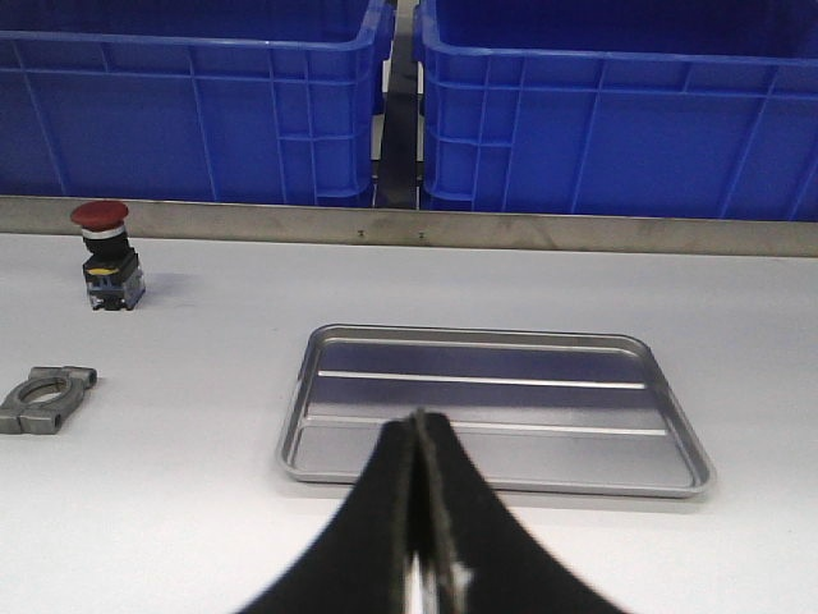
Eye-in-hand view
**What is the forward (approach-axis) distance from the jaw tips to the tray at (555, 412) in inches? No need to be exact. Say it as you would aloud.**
Ten inches

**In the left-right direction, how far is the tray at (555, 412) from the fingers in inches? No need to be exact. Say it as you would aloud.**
Right: three inches

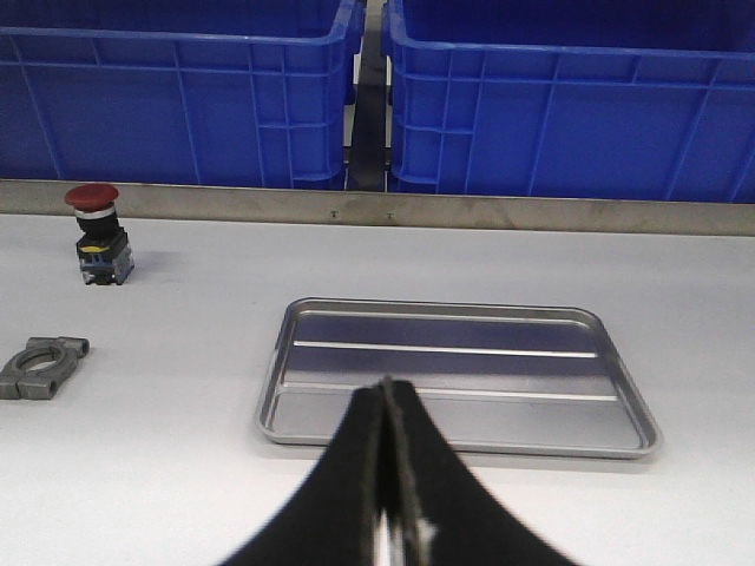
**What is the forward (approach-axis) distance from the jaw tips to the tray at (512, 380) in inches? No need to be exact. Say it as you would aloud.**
Ten inches

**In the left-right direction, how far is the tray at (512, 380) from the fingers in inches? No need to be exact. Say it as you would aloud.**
Right: three inches

